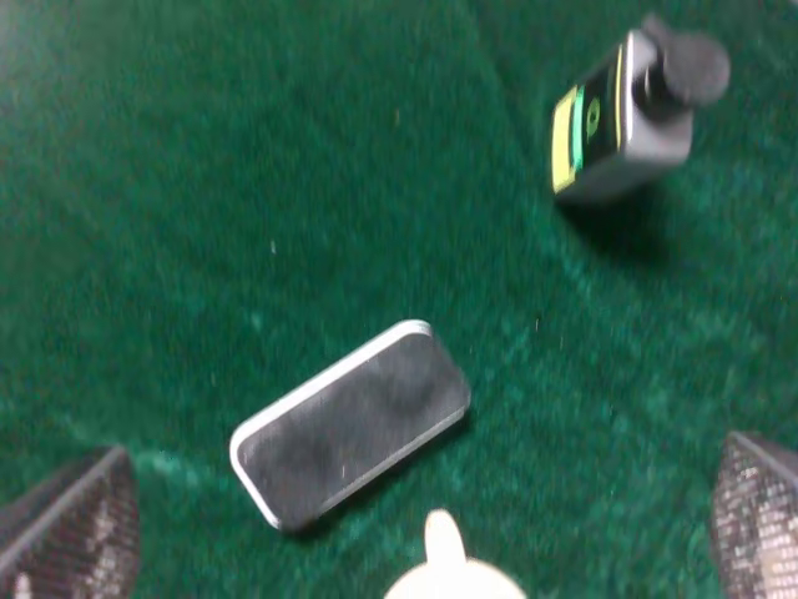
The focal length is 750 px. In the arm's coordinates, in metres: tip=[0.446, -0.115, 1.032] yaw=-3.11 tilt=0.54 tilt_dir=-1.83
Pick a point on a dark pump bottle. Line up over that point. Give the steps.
Dark pump bottle: pixel (622, 117)
Where the gripper would land: (315, 427)
Gap right in the picture ≈ 0.146 m
Gap up in the picture ≈ 0.151 m
Picture right, in the arm's axes = (cos(yaw), sin(yaw)) = (cos(-3.11), sin(-3.11)) = (-1.000, -0.032)
Picture up, in the arm's axes = (-sin(yaw), cos(yaw)) = (0.032, -1.000)
Move = gap right · picture right + gap up · picture up = 0.146 · (-1.000, -0.032) + 0.151 · (0.032, -1.000) = (-0.141, -0.156) m
Goal = tip + move = (0.446, -0.115) + (-0.141, -0.156) = (0.305, -0.271) m
Distance to move = √((-0.141)² + (-0.156)²) = 0.210 m
Lined up already (within 0.02 m)? 0.210 ≥ 0.02, so no
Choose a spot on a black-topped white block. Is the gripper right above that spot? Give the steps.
Black-topped white block: pixel (349, 424)
Where the gripper would land: (315, 427)
Gap right in the picture ≈ 0.017 m
Gap up in the picture ≈ 0.001 m
Picture right, in the arm's axes = (cos(yaw), sin(yaw)) = (cos(-3.11), sin(-3.11)) = (-1.000, -0.032)
Picture up, in the arm's axes = (-sin(yaw), cos(yaw)) = (0.032, -1.000)
Move = gap right · picture right + gap up · picture up = 0.017 · (-1.000, -0.032) + 0.001 · (0.032, -1.000) = (-0.017, -0.002) m
Goal = tip + move = (0.446, -0.115) + (-0.017, -0.002) = (0.429, -0.117) m
Distance to move = √((-0.017)² + (-0.002)²) = 0.017 m
Lined up (within 0.02 m)? 0.017 < 0.02, so yes
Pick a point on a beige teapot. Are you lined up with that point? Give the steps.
Beige teapot: pixel (442, 569)
Where the gripper would land: (315, 427)
Gap right in the picture ≈ 0.062 m
Gap up in the picture ≈ -0.070 m
Picture right, in the arm's axes = (cos(yaw), sin(yaw)) = (cos(-3.11), sin(-3.11)) = (-1.000, -0.032)
Picture up, in the arm's axes = (-sin(yaw), cos(yaw)) = (0.032, -1.000)
Move = gap right · picture right + gap up · picture up = 0.062 · (-1.000, -0.032) + (-0.070) · (0.032, -1.000) = (-0.064, 0.068) m
Goal = tip + move = (0.446, -0.115) + (-0.064, 0.068) = (0.382, -0.047) m
Distance to move = √((-0.064)² + 0.068²) = 0.093 m
Lined up (within 0.02 m)? 0.093 ≥ 0.02, so no
